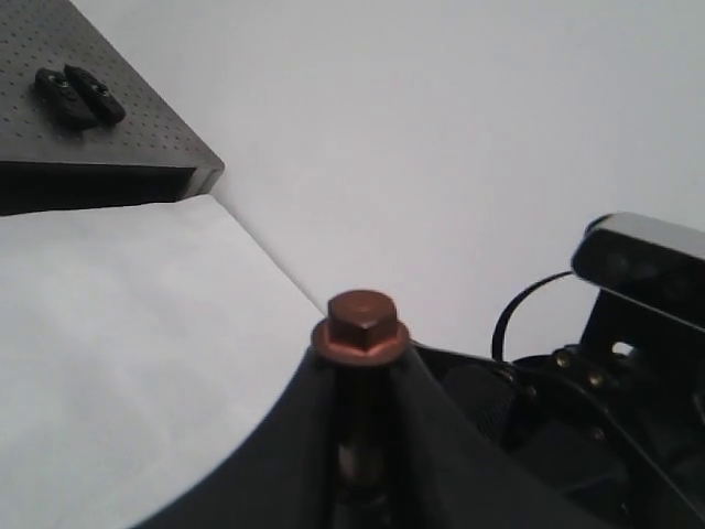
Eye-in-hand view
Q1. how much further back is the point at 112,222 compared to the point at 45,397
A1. 23.1 centimeters.

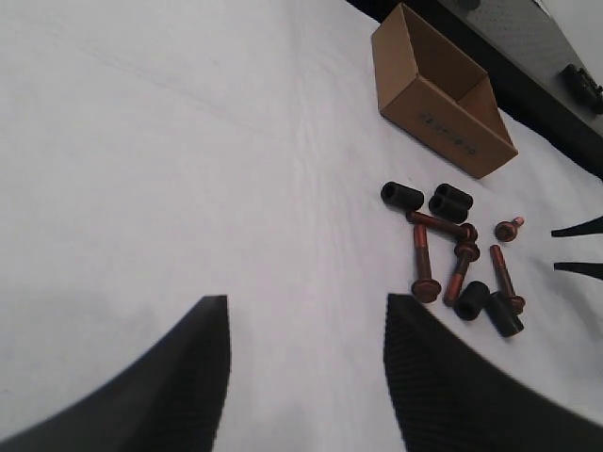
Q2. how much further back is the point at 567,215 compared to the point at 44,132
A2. 40.9 centimeters.

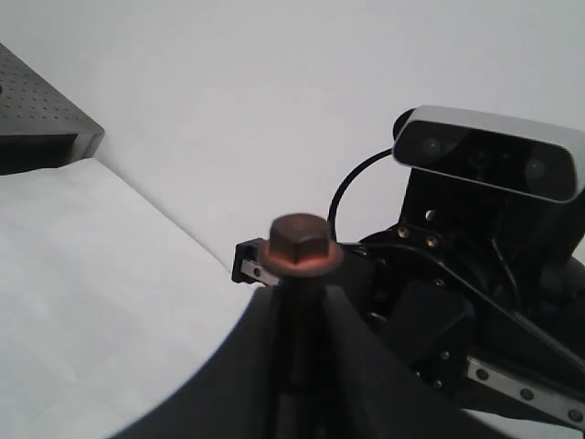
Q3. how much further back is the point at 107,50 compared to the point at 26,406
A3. 34.4 centimeters.

